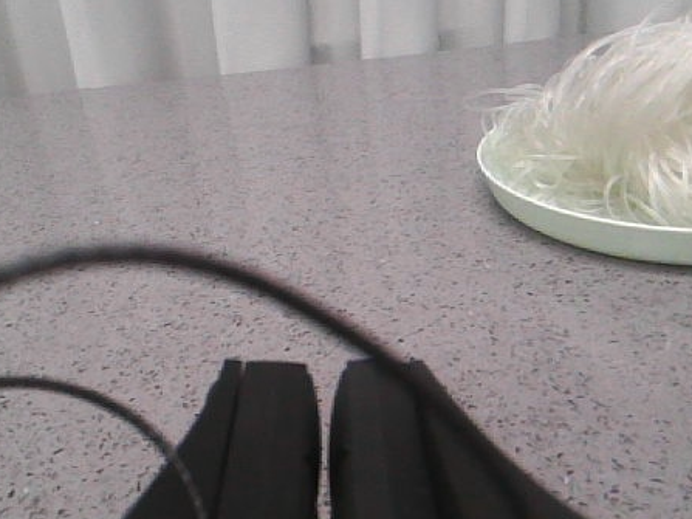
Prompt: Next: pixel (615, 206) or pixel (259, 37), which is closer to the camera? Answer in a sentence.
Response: That's pixel (615, 206).

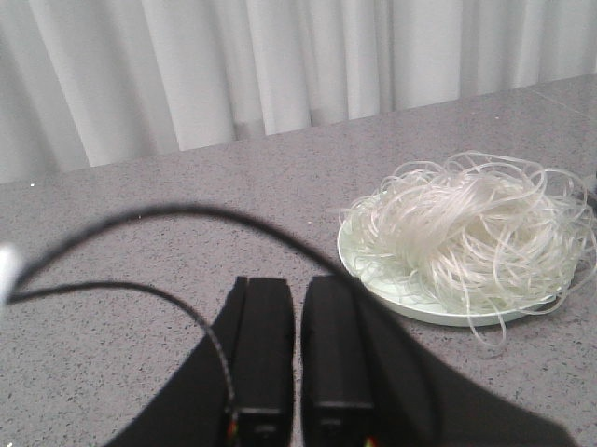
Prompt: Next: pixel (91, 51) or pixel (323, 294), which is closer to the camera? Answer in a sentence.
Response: That's pixel (323, 294).

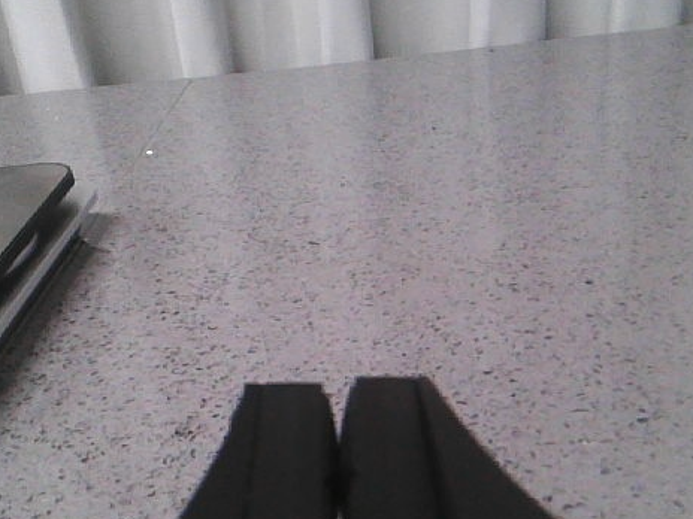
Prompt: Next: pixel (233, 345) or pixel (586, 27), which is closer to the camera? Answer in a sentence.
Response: That's pixel (233, 345).

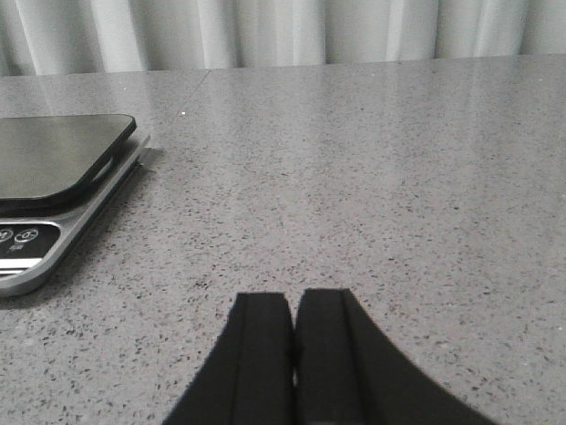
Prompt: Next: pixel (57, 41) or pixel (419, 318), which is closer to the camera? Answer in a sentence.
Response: That's pixel (419, 318).

